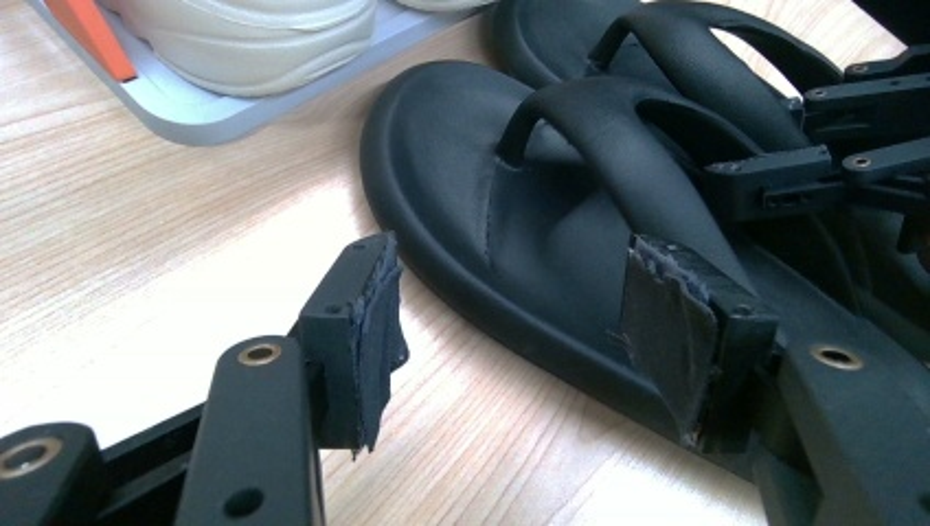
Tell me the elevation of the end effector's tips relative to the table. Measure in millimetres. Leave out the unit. 69
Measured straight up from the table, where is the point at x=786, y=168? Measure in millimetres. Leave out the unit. 65
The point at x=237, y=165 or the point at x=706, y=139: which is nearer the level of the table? point at x=237, y=165
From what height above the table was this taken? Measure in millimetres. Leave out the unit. 163
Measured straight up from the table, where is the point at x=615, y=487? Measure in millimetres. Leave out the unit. 0
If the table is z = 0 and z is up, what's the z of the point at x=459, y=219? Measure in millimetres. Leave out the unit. 16
